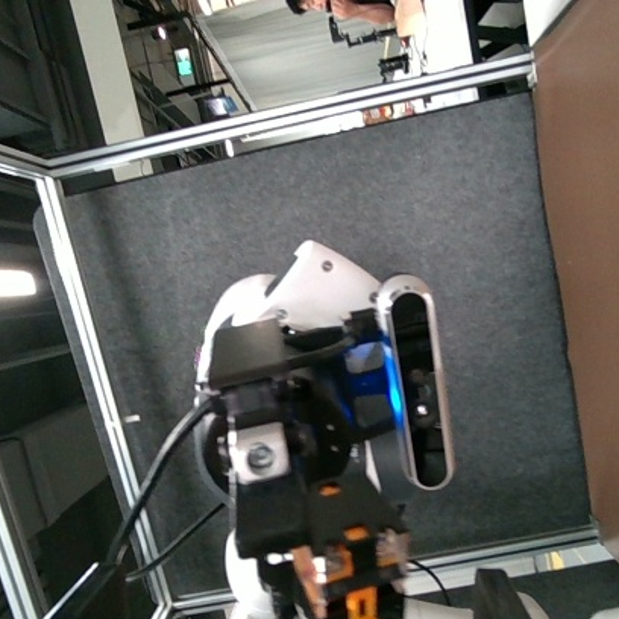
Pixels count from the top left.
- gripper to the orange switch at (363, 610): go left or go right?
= right
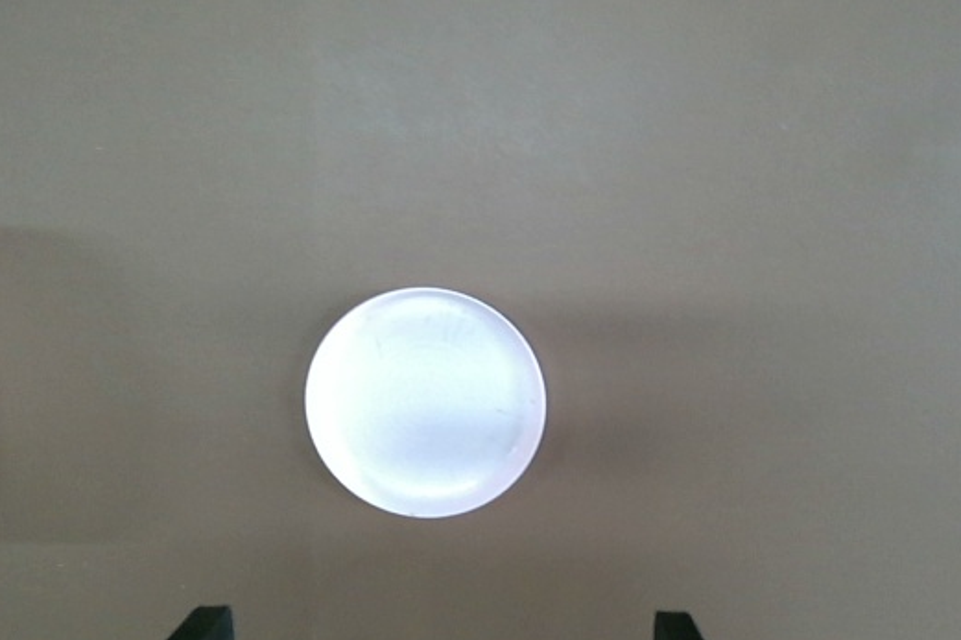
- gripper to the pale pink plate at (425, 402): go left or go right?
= left
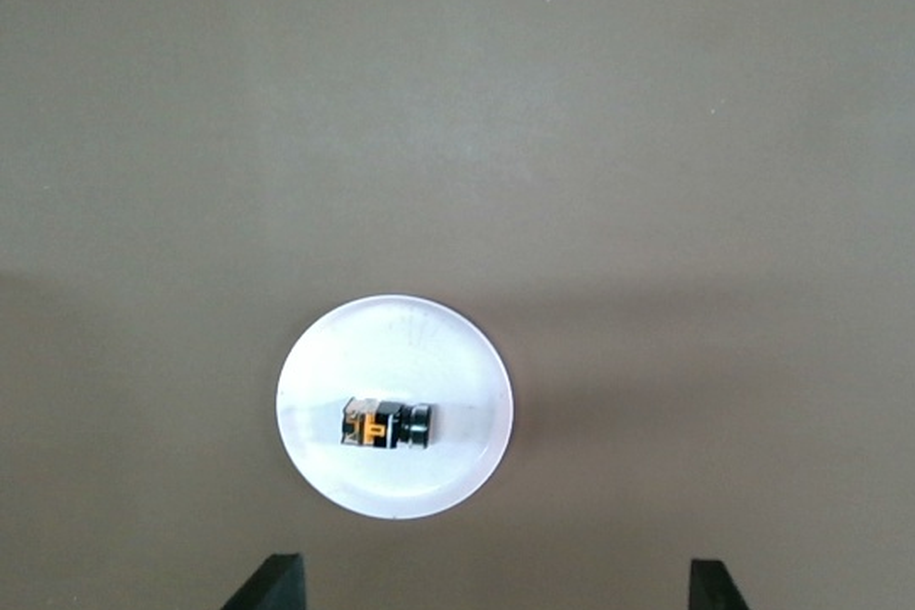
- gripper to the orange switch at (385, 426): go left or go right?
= left
